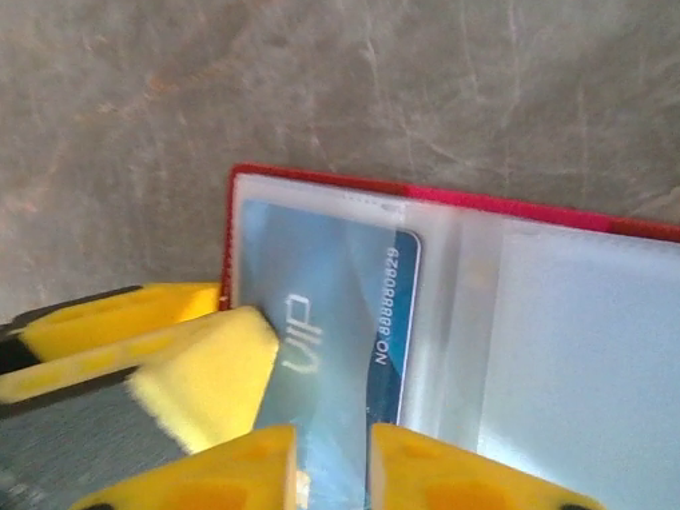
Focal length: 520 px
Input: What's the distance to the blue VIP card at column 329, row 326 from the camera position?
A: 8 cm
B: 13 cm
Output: B: 13 cm
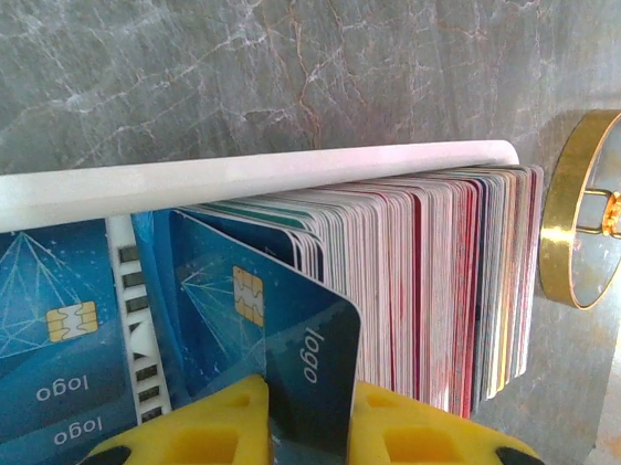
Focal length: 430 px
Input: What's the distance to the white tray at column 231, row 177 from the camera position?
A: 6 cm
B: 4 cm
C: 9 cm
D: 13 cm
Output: C: 9 cm
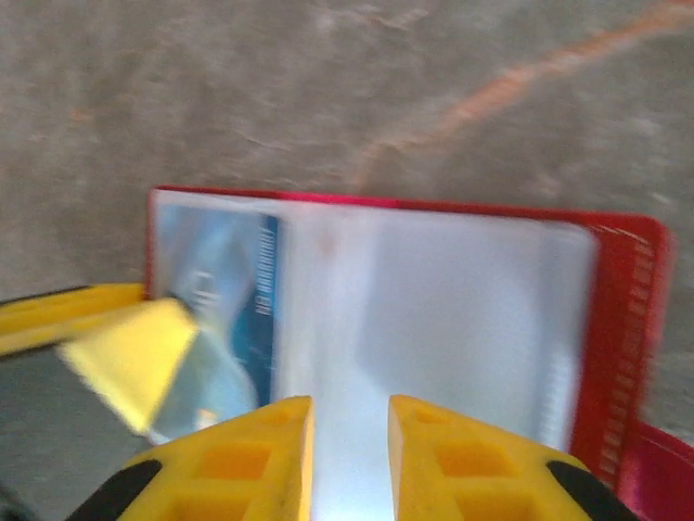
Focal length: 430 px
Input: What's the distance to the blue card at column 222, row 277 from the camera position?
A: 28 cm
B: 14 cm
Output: B: 14 cm
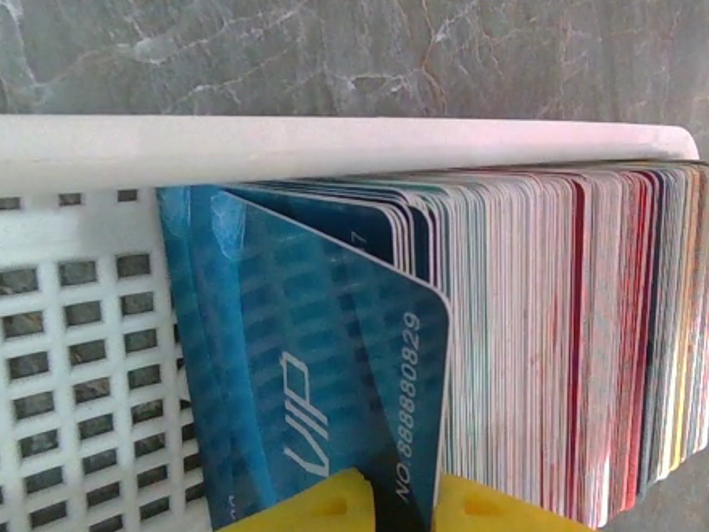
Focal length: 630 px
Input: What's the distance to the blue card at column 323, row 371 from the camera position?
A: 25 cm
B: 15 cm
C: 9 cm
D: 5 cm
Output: C: 9 cm
